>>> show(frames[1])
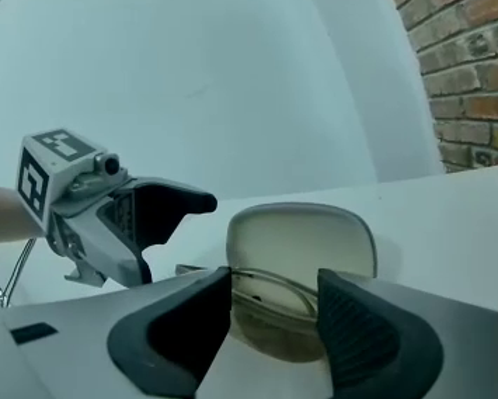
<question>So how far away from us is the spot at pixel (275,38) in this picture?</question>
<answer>Roughly 19.2 in.</answer>
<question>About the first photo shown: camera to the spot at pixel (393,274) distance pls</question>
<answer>6.0 in.</answer>
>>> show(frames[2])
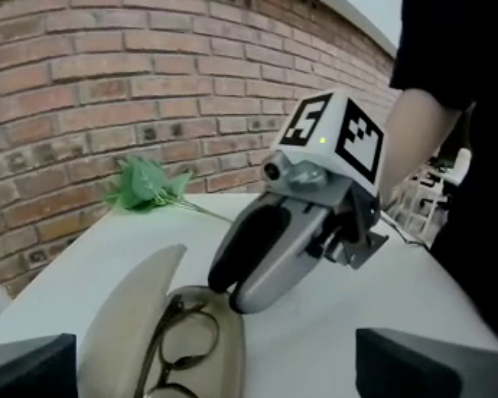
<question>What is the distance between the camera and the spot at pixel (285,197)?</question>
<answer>It's 8.0 in away.</answer>
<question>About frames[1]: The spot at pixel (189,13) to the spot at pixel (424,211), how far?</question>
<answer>About 29.0 in apart.</answer>
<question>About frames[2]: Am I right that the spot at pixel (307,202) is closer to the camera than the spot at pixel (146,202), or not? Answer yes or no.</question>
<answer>yes</answer>
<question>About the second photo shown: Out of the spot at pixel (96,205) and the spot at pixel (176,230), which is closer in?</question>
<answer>The spot at pixel (176,230) is nearer the lens.</answer>
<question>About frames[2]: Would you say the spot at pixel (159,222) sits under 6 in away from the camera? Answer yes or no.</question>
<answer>no</answer>
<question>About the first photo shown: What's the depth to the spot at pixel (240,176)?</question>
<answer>About 25.2 in from the camera.</answer>
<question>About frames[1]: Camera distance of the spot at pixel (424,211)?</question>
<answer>It's roughly 7.4 in from the lens.</answer>
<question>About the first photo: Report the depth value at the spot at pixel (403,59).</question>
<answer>I'd say 14.4 in.</answer>
